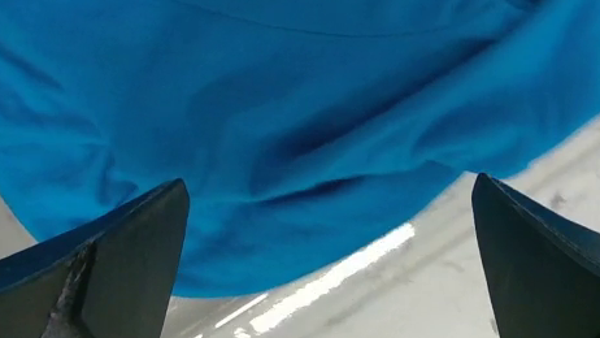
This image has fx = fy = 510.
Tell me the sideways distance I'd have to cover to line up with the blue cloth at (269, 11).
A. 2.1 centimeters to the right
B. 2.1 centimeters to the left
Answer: B
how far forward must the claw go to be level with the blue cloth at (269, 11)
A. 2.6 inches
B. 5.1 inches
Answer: A
